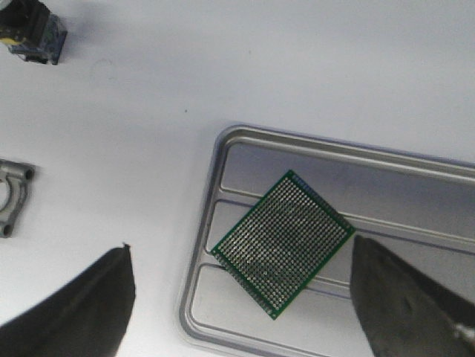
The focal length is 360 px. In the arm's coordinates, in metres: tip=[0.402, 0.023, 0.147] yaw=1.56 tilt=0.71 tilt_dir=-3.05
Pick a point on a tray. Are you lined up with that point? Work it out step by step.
Tray: at (408, 201)
Spot straight below the gripper: (260, 286)
Gap right in the picture ≈ 0.100 m
Gap up in the picture ≈ 0.050 m
Picture right, in the arm's axes = (cos(yaw), sin(yaw)) = (cos(1.56), sin(1.56)) = (0.011, 1.000)
Picture up, in the arm's axes = (-sin(yaw), cos(yaw)) = (-1.000, 0.011)
Move = gap right * picture right + gap up * picture up = 0.100 * (0.011, 1.000) + 0.050 * (-1.000, 0.011) = (-0.049, 0.101) m
New position = tip + move = (0.402, 0.023) + (-0.049, 0.101) = (0.353, 0.124) m
Distance to move = sqrt((-0.049)^2 + 0.101^2) = 0.112 m
Lined up (within 0.02 m)? 0.112 >= 0.02, so no
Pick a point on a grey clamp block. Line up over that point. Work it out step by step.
Grey clamp block: at (17, 175)
Spot straight below the gripper: (260, 286)
Gap right in the picture ≈ -0.166 m
Gap up in the picture ≈ 0.079 m
Picture right, in the arm's axes = (cos(yaw), sin(yaw)) = (cos(1.56), sin(1.56)) = (0.011, 1.000)
Picture up, in the arm's axes = (-sin(yaw), cos(yaw)) = (-1.000, 0.011)
Move = gap right * picture right + gap up * picture up = -0.166 * (0.011, 1.000) + 0.079 * (-1.000, 0.011) = (-0.081, -0.165) m
New position = tip + move = (0.402, 0.023) + (-0.081, -0.165) = (0.321, -0.142) m
Distance to move = sqrt((-0.081)^2 + (-0.165)^2) = 0.184 m
Lined up to begin with (within 0.02 m)? 0.184 >= 0.02, so no
